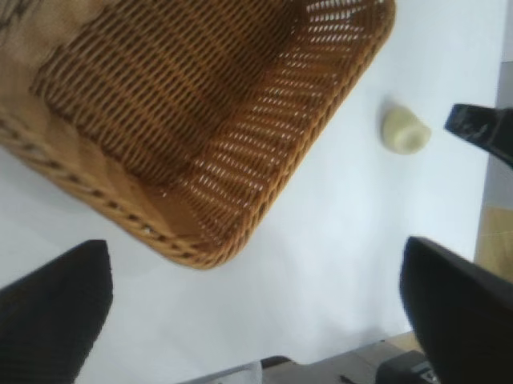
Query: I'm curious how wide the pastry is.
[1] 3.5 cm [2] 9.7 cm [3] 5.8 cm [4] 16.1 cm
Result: 3
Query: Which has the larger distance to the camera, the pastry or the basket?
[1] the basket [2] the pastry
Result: 2
